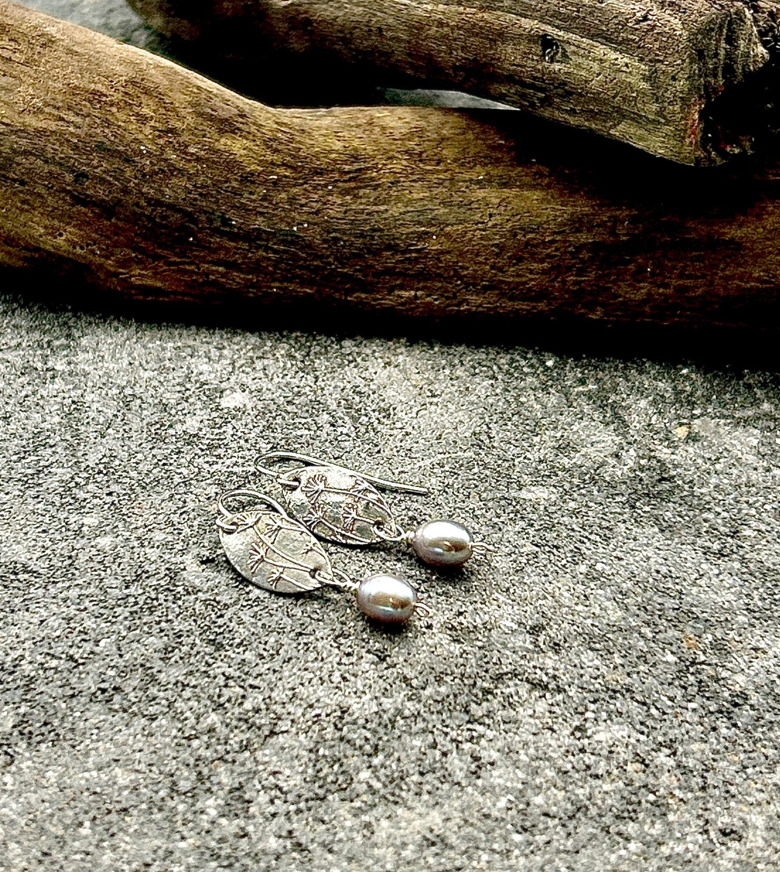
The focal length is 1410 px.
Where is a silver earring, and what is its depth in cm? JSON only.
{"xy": [361, 510], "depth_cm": 18.8}
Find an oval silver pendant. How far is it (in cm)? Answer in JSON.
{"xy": [339, 506], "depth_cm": 18.8}
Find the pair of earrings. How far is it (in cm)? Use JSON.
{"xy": [332, 520], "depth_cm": 18.7}
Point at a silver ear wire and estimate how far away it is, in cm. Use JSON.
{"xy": [327, 463], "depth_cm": 19.5}
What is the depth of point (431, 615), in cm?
17.7
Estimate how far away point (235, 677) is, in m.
0.170
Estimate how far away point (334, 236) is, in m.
0.210
